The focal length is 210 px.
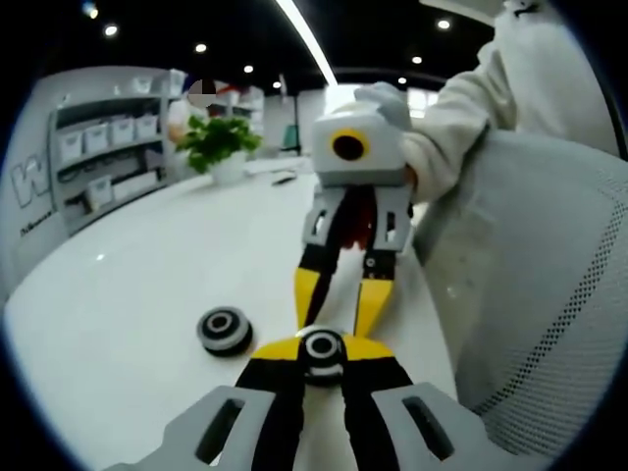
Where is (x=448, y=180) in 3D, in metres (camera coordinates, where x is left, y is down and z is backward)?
(-0.166, -0.077, -0.222)

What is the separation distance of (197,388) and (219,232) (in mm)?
279

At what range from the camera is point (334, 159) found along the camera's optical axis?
150 millimetres

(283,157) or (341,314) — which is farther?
(283,157)

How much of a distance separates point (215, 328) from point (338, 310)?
0.102 m

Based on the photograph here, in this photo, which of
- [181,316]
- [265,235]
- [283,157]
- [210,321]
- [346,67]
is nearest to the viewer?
[210,321]

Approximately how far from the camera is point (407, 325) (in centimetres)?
15.2

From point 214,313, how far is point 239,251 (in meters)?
0.137

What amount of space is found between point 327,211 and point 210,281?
0.152 m

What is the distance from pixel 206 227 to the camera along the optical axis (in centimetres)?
35.9

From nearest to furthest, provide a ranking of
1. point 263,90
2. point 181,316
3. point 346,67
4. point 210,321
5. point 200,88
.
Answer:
point 210,321
point 181,316
point 200,88
point 346,67
point 263,90

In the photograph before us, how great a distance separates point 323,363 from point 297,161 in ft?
4.565

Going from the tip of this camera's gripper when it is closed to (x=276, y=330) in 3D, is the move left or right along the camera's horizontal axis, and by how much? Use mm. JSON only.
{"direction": "left", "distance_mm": 38}

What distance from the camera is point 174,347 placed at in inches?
4.94

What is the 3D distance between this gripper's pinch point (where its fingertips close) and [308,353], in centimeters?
1.4

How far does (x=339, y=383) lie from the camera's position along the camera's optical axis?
111 millimetres

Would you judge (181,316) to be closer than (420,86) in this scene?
Yes

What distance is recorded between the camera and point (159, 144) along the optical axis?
191.8cm

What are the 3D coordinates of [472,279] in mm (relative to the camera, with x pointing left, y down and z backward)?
(-159, 40, -171)

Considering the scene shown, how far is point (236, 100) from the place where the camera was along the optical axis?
2940 millimetres

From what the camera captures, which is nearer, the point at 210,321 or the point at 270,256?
the point at 210,321

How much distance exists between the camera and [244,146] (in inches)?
28.50

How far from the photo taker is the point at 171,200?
0.625 m

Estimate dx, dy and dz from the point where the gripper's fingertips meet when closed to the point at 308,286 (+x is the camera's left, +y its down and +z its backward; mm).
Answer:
(11, -25, -35)

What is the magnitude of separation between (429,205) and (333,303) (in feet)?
0.698

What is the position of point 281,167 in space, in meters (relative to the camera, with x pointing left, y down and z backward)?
(0.206, -0.401, -1.085)

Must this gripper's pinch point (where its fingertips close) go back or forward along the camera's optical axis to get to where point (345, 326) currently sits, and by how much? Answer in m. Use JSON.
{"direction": "forward", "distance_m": 0.041}
